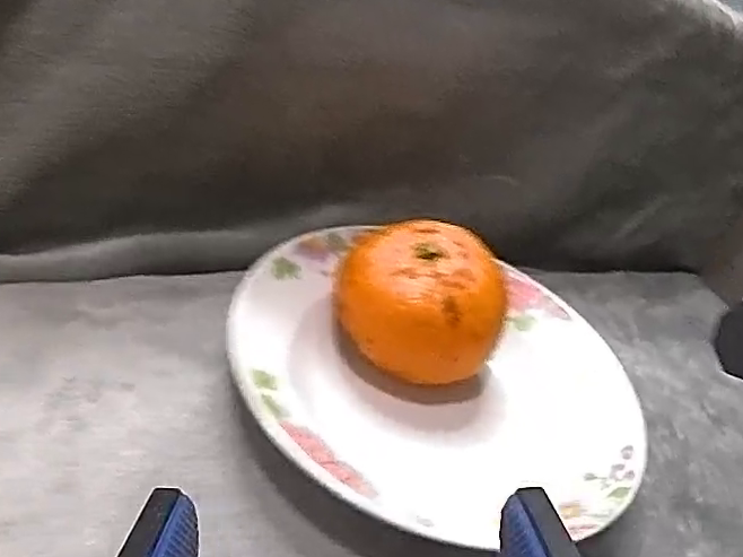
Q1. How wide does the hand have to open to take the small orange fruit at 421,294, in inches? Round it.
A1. 3 inches, roughly.

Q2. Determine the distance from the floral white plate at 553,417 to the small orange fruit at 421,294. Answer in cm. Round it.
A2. I'd say 9 centimetres.

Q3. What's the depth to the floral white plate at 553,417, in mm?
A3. The camera is 301 millimetres from the floral white plate at 553,417.

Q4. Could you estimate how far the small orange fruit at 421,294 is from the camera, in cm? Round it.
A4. Its depth is about 27 centimetres.

